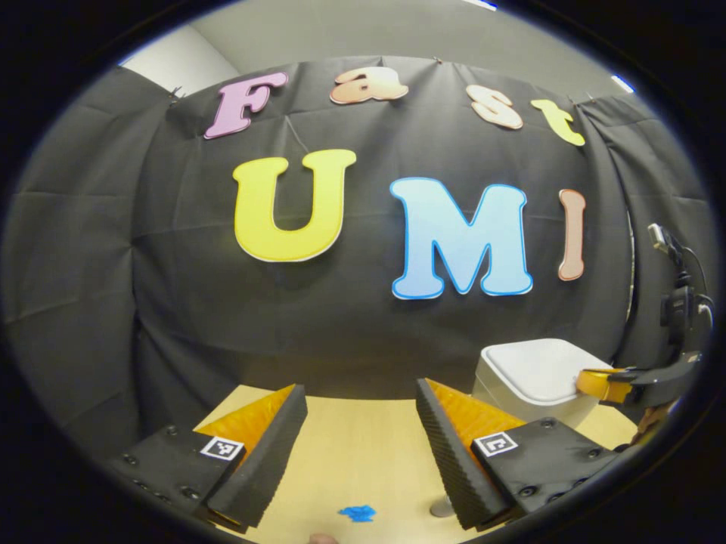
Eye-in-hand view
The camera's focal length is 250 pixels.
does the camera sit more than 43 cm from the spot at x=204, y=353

Yes

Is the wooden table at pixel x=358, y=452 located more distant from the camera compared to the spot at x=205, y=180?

No

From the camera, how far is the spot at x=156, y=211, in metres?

0.569 m

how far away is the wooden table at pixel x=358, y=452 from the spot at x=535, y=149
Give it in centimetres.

108.7 cm

